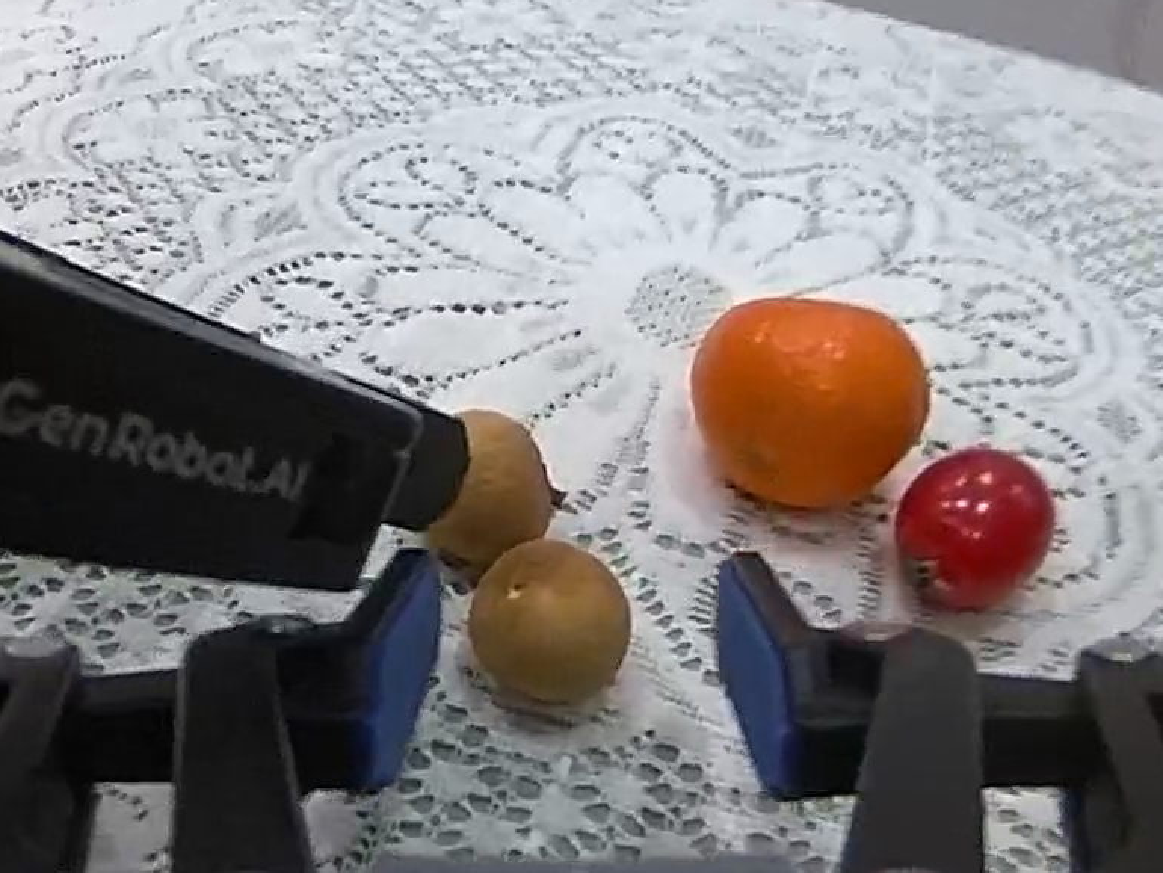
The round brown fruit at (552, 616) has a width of 2.6 centimetres.
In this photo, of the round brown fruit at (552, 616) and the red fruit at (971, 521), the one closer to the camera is the round brown fruit.
